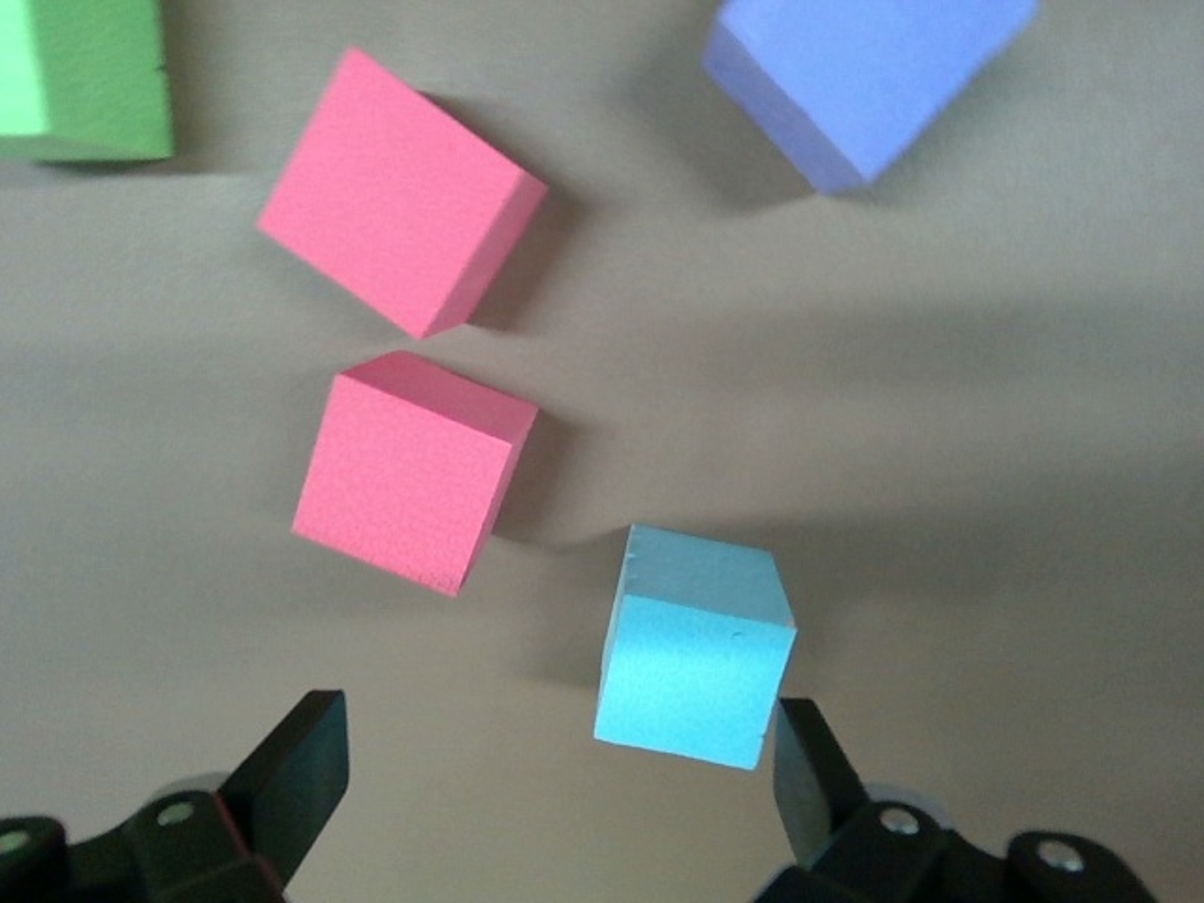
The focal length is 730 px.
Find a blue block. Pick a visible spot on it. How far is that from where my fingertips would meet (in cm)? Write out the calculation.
Where the fingertips would meet: at (562, 735), depth ≈ 16.4 cm
Blue block: at (700, 638), depth ≈ 24.3 cm
Ahead = object depth − fingertip depth = 24.3 − 16.4 = 7.9 cm
Right of the fingertips ≈ 4.1 cm
Down from the fingertips ≈ -0.2 cm
Distance = √(ahead² + right² + down²) = √(7.9² + 4.1² + (-0.2)²) = 8.9 cm
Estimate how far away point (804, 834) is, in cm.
12.7
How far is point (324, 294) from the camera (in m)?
0.282
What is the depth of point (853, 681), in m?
0.314
